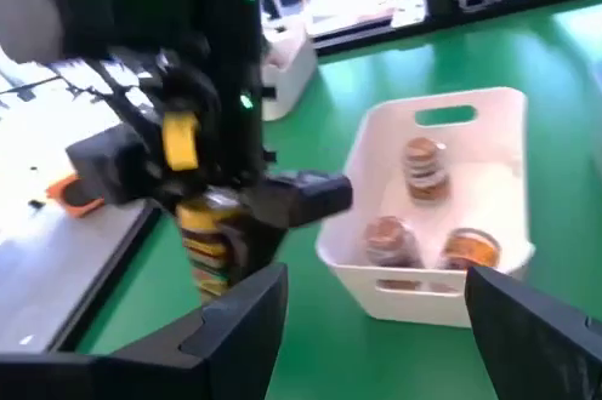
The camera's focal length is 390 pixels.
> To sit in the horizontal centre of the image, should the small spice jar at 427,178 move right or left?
left
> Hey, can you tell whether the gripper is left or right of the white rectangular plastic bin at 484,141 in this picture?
left
